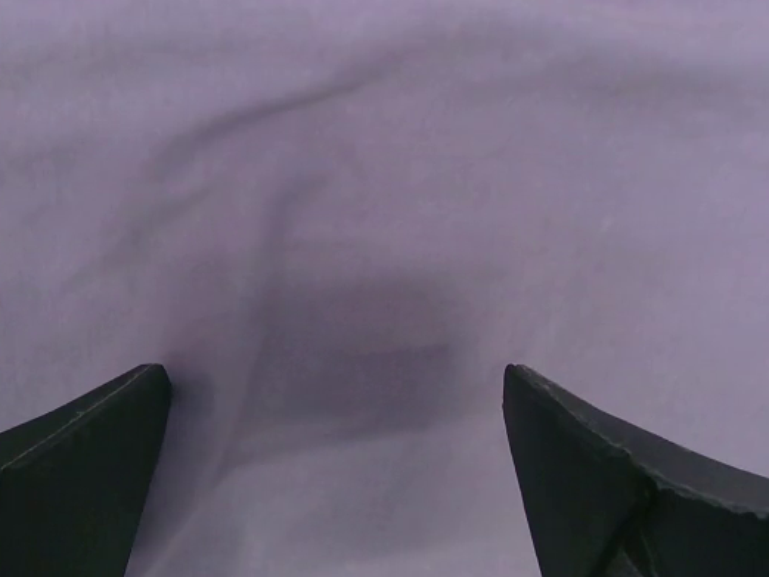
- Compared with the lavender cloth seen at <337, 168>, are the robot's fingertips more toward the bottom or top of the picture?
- Bottom.
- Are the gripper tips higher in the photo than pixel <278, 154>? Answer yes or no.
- No.
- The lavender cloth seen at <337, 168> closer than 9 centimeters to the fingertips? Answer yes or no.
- Yes.
